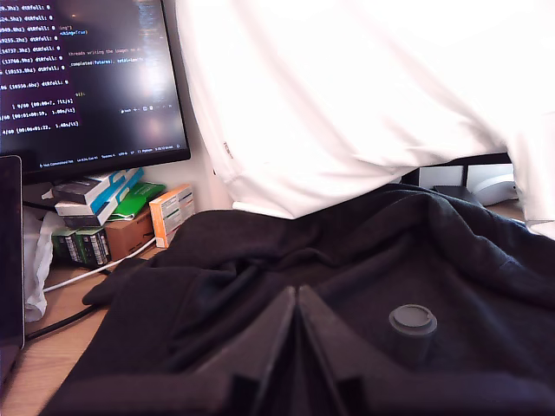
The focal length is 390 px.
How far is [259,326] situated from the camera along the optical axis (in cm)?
10.0

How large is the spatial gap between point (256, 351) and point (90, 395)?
0.130 feet

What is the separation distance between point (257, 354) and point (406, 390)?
0.040 m

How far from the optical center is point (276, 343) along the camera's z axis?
0.091 metres

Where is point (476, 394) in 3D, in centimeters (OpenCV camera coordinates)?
(2.6, 2.5, 5.3)

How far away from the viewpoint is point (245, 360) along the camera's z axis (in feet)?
0.275

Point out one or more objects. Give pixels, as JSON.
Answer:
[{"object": "grey coffee capsule", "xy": [412, 328]}, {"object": "dark sweatshirt", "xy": [346, 251]}, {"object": "monitor", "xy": [86, 77]}]

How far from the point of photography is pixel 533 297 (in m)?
0.360

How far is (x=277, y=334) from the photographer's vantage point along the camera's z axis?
95mm

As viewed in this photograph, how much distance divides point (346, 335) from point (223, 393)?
0.155ft

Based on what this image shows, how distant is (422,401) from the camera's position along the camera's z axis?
0.052 metres

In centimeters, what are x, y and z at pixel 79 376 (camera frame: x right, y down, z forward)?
(-16.5, 14.0, 32.3)

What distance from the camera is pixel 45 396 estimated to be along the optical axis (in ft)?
1.090

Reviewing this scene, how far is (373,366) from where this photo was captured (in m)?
0.081
